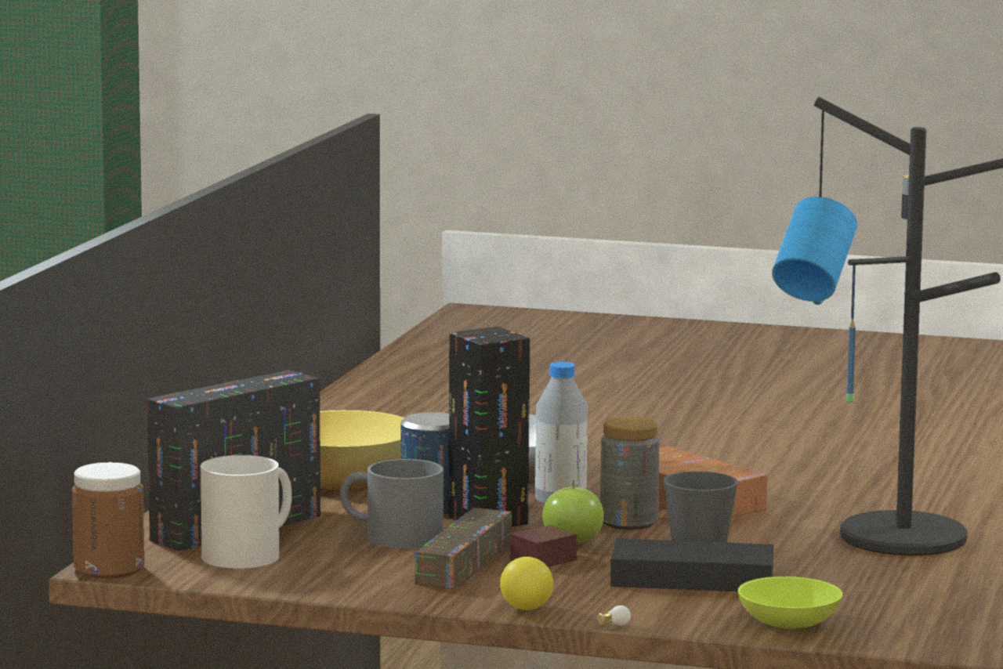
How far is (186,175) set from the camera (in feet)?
20.502

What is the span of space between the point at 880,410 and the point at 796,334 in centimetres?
47.4

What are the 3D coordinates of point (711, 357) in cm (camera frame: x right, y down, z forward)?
(30.3, 3.3, 454.2)

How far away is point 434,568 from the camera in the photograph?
11.295ft

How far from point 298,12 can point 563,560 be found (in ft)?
9.570

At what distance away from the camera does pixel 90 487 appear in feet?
11.302

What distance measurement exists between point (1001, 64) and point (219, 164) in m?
1.810

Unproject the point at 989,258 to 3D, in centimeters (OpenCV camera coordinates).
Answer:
(109.0, -16.9, 702.5)

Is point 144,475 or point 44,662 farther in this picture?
point 144,475

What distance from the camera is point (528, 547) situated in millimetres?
3519

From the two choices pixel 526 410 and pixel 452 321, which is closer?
pixel 526 410

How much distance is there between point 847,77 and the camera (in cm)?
678.8

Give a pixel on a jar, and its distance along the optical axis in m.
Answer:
(629, 472), 3.650 m

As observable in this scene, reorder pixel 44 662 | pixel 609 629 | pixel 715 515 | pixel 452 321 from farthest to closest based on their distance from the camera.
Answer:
pixel 452 321 > pixel 44 662 > pixel 715 515 > pixel 609 629

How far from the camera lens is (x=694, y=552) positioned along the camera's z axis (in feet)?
11.387

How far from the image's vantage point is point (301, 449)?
3.676m

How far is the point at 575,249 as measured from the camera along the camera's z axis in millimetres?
4822

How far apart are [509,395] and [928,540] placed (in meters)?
0.508
